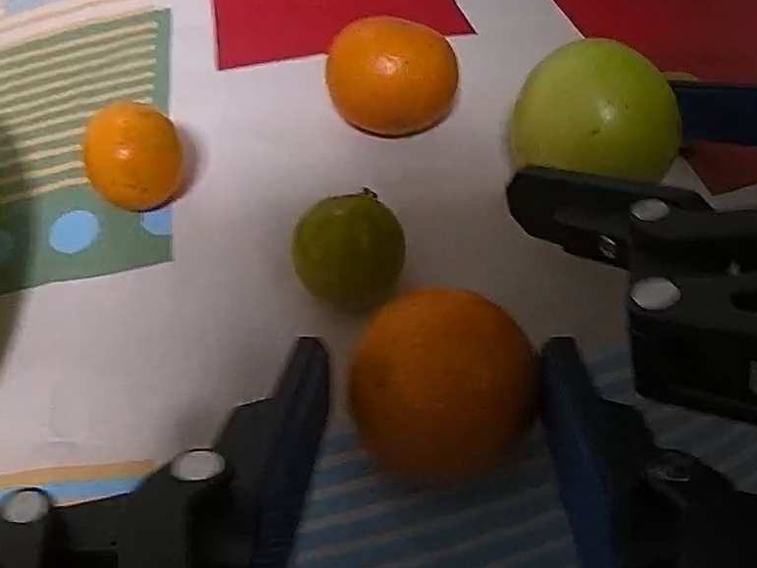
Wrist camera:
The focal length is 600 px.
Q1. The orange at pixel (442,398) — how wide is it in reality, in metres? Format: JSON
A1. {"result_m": 0.035}

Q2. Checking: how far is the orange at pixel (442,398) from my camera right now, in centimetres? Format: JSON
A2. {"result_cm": 10.3}

